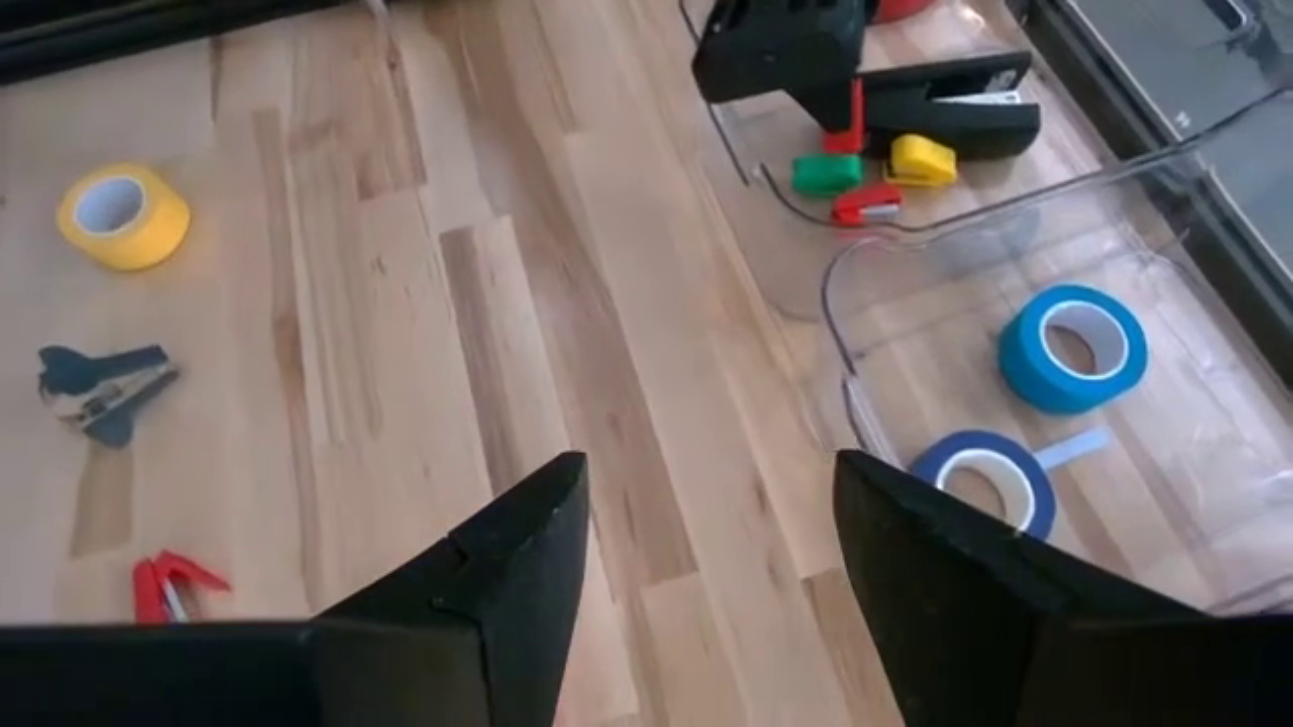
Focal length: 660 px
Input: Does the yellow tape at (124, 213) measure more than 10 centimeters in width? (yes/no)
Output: no
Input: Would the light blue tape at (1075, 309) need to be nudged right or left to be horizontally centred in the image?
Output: left
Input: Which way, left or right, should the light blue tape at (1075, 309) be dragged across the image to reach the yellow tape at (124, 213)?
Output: left
